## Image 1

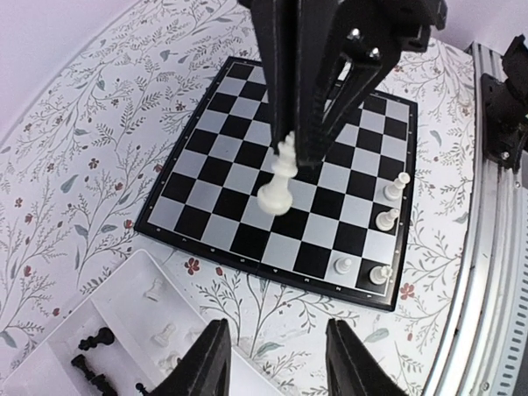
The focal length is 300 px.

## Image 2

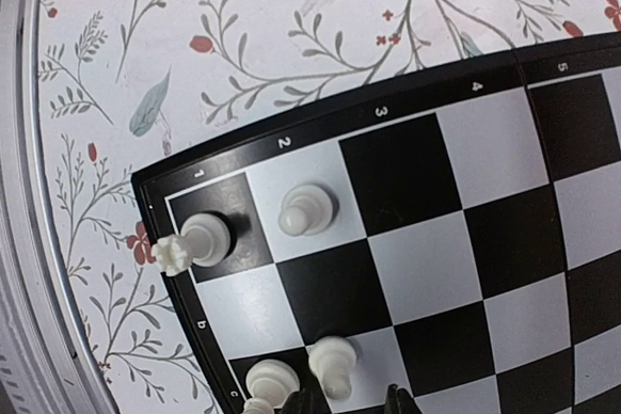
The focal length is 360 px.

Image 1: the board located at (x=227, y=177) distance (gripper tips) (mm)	242
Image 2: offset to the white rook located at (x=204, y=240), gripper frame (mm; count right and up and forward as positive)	-45, 35, 33
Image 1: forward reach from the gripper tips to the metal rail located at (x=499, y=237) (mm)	183
